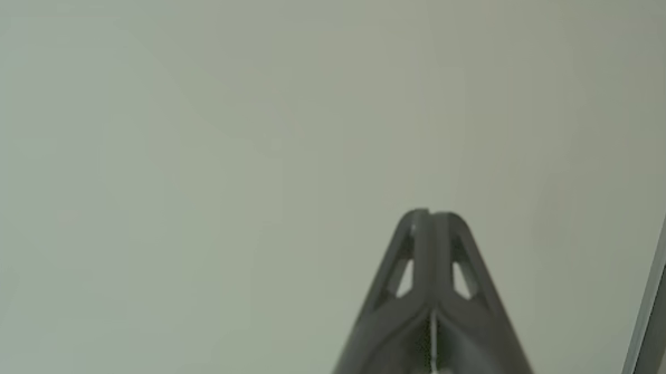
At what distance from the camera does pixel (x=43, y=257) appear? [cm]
76.0 cm.
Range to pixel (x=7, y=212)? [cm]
72.8 cm.
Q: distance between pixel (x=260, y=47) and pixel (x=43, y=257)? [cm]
40.5 cm.
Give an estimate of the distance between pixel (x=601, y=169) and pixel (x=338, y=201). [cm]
34.5 cm.
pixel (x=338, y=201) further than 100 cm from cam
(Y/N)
N.
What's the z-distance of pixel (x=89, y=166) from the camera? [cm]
69.5 cm.
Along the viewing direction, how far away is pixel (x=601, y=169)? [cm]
67.0 cm.
